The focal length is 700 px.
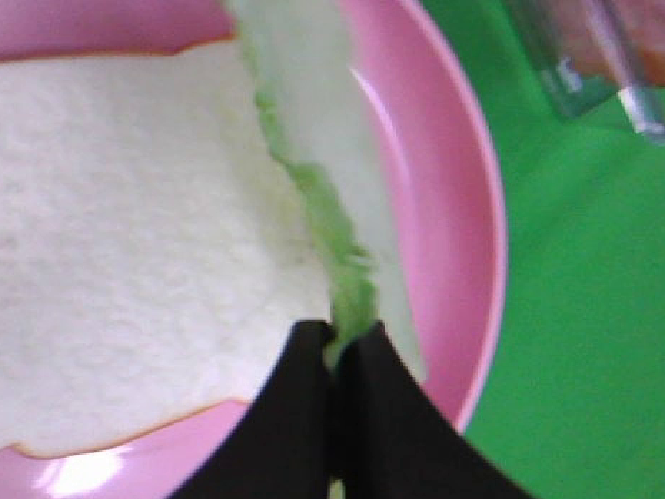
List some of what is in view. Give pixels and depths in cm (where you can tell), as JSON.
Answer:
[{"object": "bread", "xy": [63, 289], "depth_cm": 17.4}, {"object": "lettuce", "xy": [299, 89]}]

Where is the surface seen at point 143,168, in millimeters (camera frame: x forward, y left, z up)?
(173, 46, 20)

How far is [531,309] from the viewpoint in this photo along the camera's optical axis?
0.827ft

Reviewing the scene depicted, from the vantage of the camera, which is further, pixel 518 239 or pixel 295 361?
pixel 518 239

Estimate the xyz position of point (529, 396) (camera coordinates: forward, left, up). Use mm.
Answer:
(256, -70, -52)

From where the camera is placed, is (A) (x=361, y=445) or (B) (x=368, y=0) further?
(B) (x=368, y=0)

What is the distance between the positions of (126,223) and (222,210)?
0.077 feet

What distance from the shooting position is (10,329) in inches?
6.78

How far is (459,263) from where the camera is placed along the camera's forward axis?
0.216m

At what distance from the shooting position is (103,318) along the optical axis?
0.583ft

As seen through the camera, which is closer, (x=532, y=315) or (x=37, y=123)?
(x=37, y=123)

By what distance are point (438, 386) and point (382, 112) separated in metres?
0.084

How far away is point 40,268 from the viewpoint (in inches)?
6.78

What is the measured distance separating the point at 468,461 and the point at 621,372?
0.696 ft

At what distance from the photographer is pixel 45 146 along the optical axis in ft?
0.549

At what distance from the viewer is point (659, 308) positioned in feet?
0.889

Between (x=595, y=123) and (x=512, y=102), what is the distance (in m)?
0.035

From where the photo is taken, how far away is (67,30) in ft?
0.606
